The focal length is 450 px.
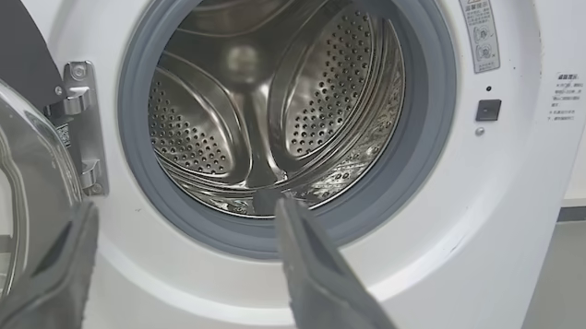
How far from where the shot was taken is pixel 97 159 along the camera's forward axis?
0.443m

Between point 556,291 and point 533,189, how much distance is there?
63.3 cm

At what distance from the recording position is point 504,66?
1.645 ft

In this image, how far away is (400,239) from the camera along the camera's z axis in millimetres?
555

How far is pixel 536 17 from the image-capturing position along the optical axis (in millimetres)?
469

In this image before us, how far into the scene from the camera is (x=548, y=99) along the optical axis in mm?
502

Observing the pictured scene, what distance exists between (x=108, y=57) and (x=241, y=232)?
0.791ft

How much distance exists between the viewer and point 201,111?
82.3 centimetres

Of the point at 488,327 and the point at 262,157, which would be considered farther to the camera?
the point at 262,157

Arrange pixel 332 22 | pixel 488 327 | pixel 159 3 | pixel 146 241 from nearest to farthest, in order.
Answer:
pixel 159 3, pixel 146 241, pixel 488 327, pixel 332 22

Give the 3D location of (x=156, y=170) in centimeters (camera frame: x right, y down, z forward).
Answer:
(-14.5, 0.6, 46.7)

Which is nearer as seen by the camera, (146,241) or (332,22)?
(146,241)

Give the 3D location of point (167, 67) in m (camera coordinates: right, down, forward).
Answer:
(-0.222, -0.173, 0.784)

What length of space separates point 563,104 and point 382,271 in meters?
0.252

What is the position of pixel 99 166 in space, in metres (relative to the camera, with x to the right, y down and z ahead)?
(-0.202, 0.001, 0.446)

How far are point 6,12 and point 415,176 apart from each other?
42.6 cm

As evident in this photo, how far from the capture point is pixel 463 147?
1.733ft

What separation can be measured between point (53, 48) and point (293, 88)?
498 mm

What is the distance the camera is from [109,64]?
420 millimetres

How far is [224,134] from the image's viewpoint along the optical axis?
847 millimetres

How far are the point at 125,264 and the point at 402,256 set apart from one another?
32.3 centimetres

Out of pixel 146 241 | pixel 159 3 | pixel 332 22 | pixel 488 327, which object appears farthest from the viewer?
pixel 332 22

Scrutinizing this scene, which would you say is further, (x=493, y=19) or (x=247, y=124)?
(x=247, y=124)
